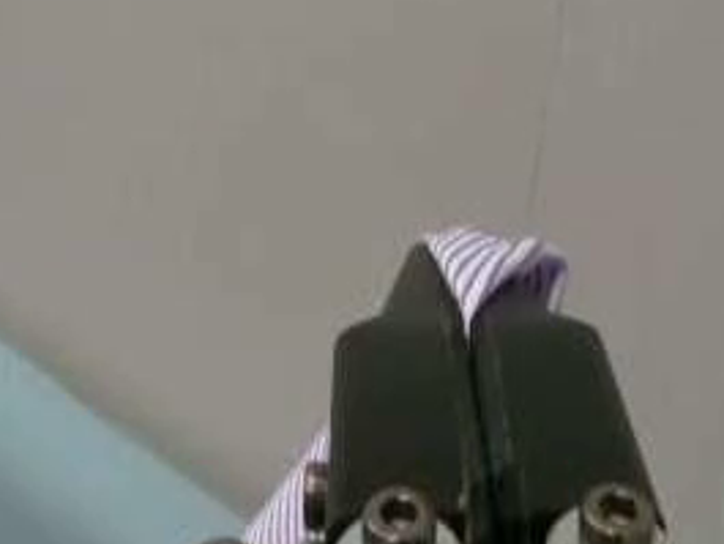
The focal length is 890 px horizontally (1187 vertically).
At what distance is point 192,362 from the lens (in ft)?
2.631

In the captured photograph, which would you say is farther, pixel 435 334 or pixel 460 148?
pixel 460 148

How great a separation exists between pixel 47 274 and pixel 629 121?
606mm

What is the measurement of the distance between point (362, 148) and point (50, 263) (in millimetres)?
398

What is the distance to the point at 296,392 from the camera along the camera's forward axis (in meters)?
0.737

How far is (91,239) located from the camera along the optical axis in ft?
2.814

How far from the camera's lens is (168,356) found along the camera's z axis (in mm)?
820

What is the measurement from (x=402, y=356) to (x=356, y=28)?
55.5 centimetres

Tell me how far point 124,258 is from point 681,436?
0.515 metres

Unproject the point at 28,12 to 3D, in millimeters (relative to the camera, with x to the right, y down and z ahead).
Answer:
(-321, -187, 862)

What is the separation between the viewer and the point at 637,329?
56.3cm

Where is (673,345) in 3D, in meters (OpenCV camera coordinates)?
(0.194, 0.035, 0.551)

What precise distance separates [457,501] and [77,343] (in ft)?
2.781

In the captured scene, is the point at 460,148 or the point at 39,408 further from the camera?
the point at 39,408

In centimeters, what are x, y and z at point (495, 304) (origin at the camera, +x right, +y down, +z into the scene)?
(1.9, 0.4, 12.8)

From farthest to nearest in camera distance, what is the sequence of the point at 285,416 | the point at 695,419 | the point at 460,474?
the point at 285,416 → the point at 695,419 → the point at 460,474

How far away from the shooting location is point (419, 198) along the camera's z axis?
0.643 m

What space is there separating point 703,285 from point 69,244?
602mm

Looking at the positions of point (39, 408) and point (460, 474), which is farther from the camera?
point (39, 408)

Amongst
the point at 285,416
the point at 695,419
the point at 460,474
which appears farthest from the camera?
the point at 285,416

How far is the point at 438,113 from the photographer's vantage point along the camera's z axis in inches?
24.57

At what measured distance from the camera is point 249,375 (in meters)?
0.764

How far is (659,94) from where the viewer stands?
537 millimetres
